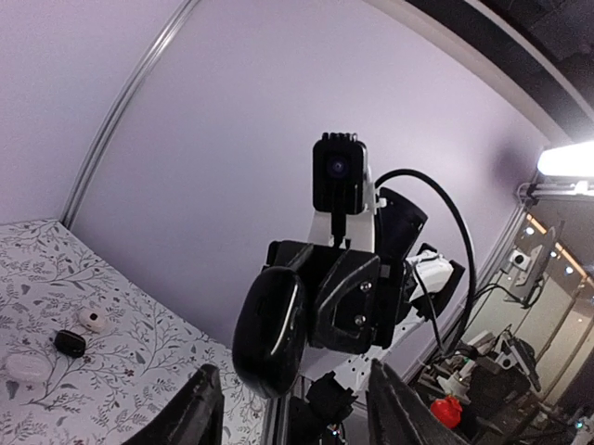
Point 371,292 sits 0.19 metres from the camera.
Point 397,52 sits 0.69 metres from the camera.
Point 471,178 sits 0.70 metres from the camera.
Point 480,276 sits 0.72 metres from the camera.
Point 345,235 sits 0.21 metres from the camera.
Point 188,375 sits 0.53 metres from the camera.
